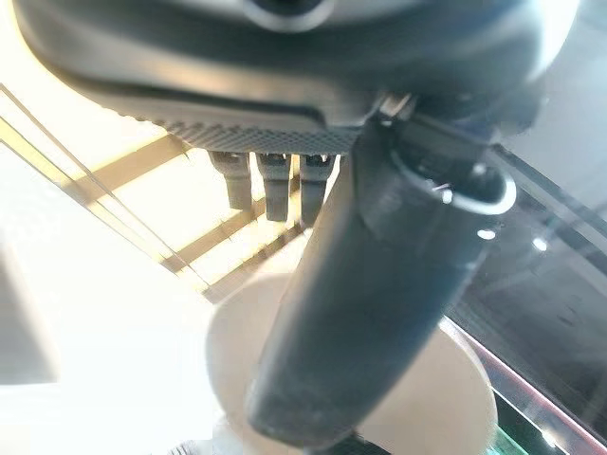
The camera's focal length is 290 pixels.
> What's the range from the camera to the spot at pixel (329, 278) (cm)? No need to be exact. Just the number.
6
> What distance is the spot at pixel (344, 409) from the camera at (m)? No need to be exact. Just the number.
0.08
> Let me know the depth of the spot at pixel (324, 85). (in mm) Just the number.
53
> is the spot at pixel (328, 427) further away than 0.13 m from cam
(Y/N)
N
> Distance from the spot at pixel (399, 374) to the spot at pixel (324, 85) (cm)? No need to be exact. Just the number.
7
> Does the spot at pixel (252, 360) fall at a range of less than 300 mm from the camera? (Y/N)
Y
